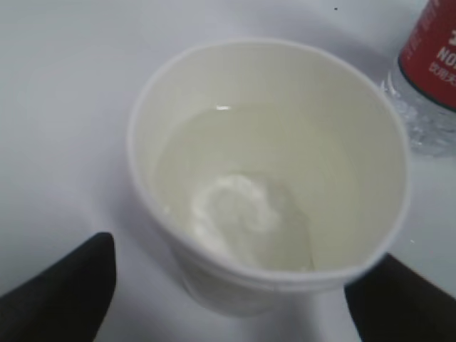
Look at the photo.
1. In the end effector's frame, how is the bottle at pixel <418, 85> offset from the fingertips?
Right 9.4 cm, up 4.4 cm, forward 8.1 cm.
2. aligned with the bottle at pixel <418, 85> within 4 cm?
No.
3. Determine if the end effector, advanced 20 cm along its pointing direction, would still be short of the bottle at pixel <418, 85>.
No.
